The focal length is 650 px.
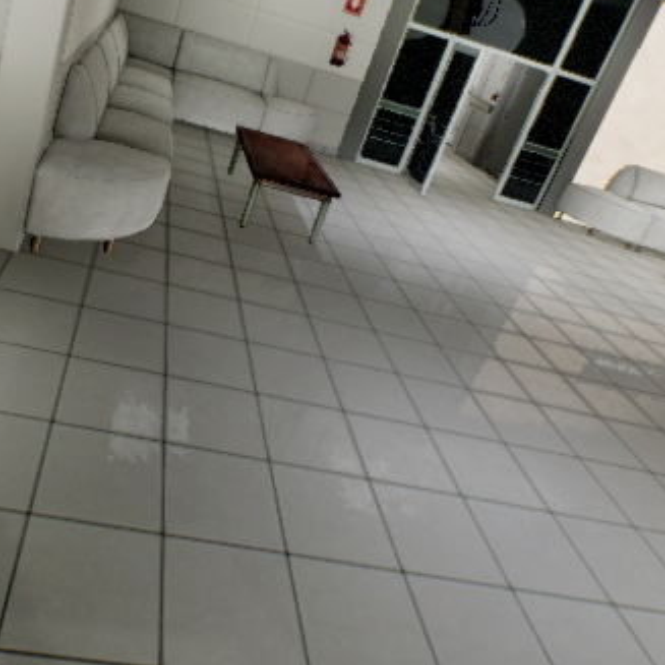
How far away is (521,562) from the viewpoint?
3.30 metres

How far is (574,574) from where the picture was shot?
11.1 ft

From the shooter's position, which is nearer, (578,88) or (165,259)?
(165,259)

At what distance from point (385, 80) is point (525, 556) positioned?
7.03 metres

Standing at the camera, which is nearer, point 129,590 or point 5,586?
point 5,586

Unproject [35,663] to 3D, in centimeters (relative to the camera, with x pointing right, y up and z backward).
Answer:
(-89, -96, -200)

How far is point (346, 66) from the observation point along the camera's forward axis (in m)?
8.56

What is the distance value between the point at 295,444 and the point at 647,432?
2.79 meters

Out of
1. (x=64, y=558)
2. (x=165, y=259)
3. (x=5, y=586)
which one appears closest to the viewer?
(x=5, y=586)

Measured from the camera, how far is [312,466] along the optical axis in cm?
326

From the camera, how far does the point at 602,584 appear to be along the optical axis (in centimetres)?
340

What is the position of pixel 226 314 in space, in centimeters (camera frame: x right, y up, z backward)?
(-69, 13, -416)

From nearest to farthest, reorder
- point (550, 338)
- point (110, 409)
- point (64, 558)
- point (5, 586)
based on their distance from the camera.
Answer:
point (5, 586) → point (64, 558) → point (110, 409) → point (550, 338)

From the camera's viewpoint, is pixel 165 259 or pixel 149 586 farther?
pixel 165 259

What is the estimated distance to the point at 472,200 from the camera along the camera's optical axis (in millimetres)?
9683

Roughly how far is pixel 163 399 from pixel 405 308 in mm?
2572

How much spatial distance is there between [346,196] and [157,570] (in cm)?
575

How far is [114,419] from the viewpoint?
296cm

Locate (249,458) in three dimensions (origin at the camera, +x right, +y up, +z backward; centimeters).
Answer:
(-41, -56, -312)

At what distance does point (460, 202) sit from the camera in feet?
30.5

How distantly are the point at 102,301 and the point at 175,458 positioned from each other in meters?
1.27

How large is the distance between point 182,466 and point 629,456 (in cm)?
296

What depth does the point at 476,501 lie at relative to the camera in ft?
11.6
